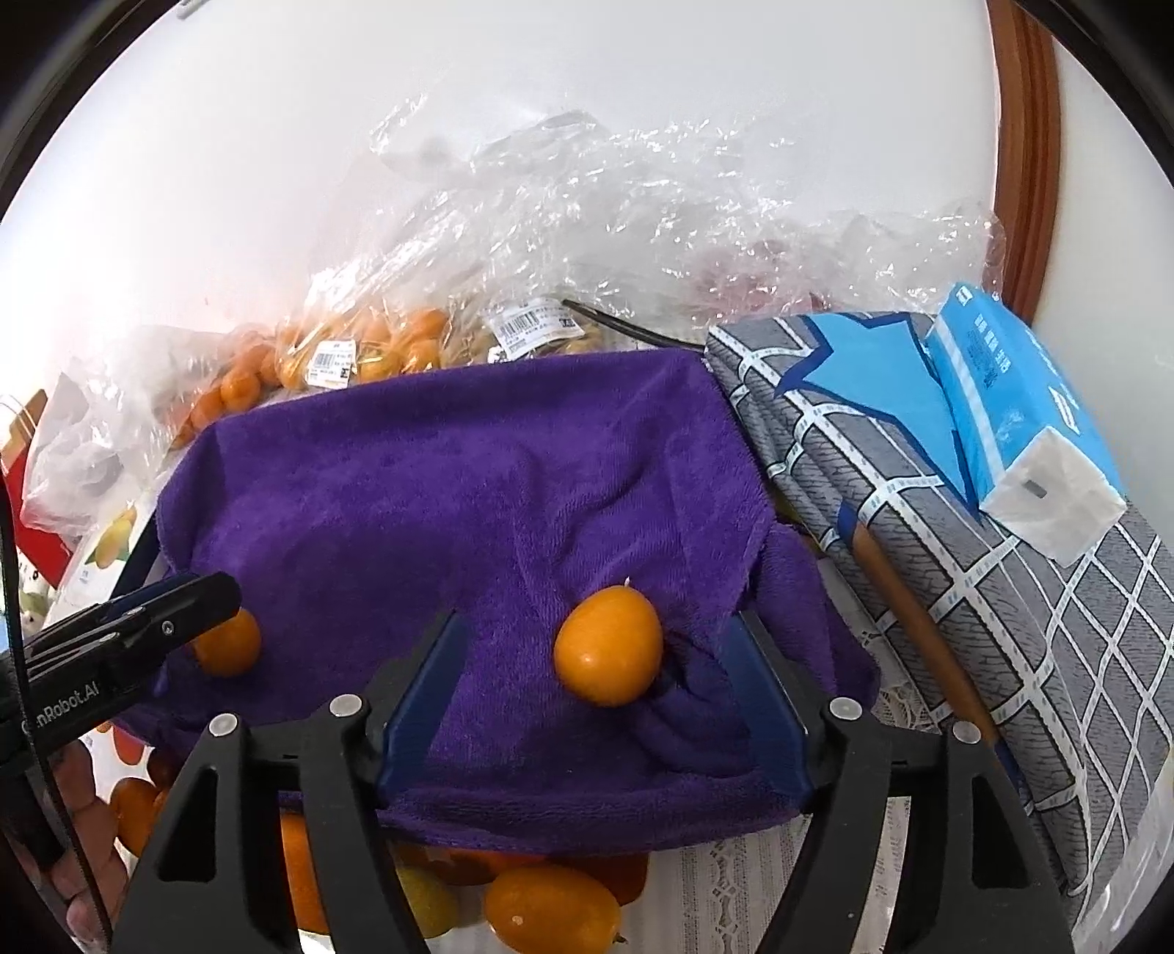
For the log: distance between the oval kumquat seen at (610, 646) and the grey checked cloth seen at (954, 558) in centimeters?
11.4

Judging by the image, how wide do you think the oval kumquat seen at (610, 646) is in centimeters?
3.2

